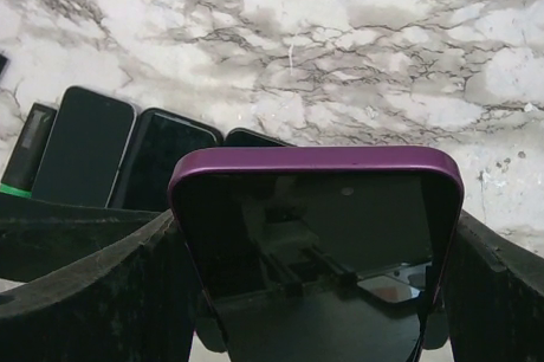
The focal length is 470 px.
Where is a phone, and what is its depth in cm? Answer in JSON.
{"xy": [289, 226], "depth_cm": 11.6}
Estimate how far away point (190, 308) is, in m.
0.127
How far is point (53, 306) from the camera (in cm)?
6.9
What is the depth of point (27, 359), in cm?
6.2
